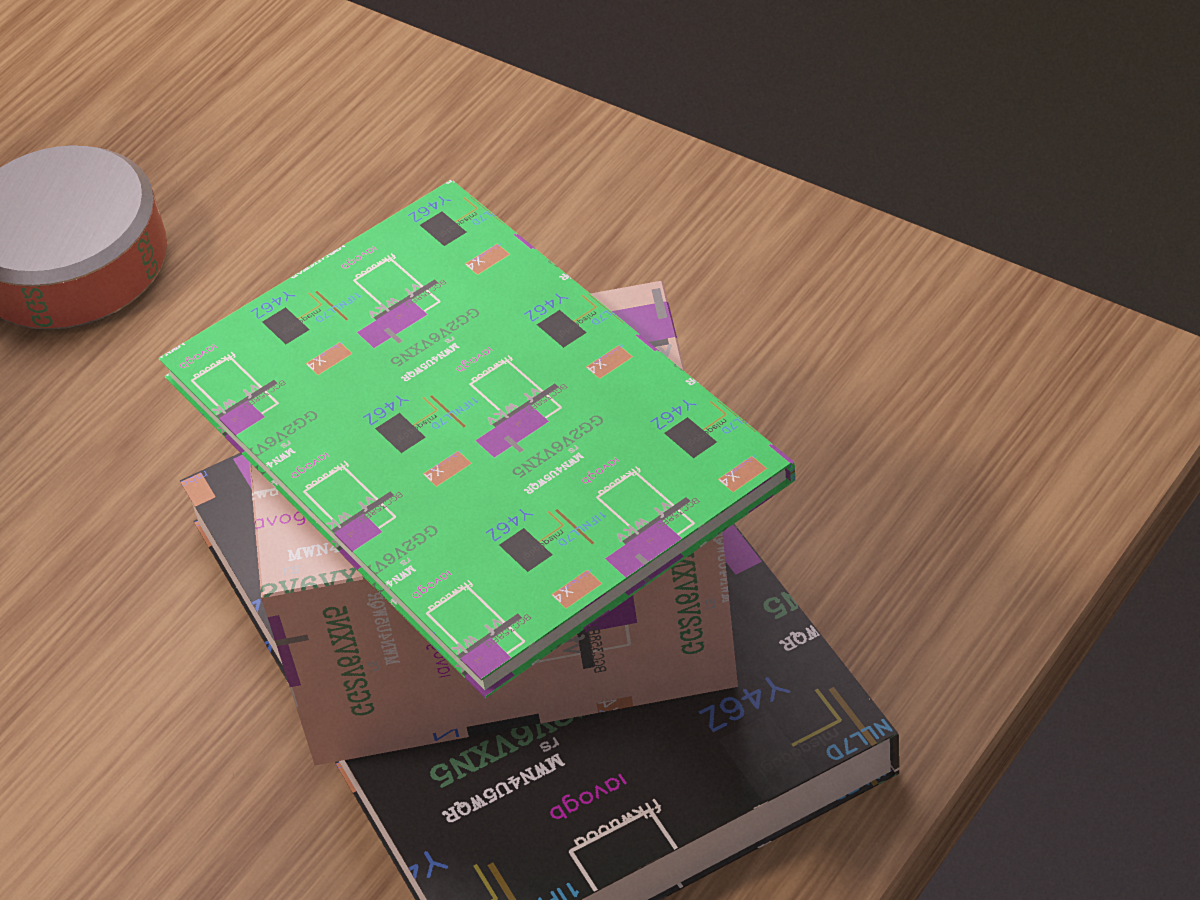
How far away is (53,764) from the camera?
96.3cm

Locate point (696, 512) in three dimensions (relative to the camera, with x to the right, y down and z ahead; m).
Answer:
(0.031, 0.020, 0.838)

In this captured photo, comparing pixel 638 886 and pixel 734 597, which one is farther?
pixel 734 597

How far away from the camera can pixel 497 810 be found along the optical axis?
0.90 m

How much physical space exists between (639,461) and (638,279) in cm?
25.6

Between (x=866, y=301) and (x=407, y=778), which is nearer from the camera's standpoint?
(x=407, y=778)

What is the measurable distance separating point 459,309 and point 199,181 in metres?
0.30

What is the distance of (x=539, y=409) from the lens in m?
0.87

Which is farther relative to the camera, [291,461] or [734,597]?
[734,597]

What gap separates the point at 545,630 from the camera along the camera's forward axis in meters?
0.81

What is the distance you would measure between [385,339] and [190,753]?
0.583 ft

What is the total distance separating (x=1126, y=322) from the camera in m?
1.05

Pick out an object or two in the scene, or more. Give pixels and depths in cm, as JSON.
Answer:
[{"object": "book", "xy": [475, 432], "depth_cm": 87.0}]

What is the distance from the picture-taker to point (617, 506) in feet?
2.76

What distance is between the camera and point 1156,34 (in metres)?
2.07

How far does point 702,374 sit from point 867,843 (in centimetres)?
23.2

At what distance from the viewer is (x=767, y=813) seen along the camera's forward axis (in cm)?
90.1

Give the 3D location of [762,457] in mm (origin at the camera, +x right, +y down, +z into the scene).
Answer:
(53, 2, 850)
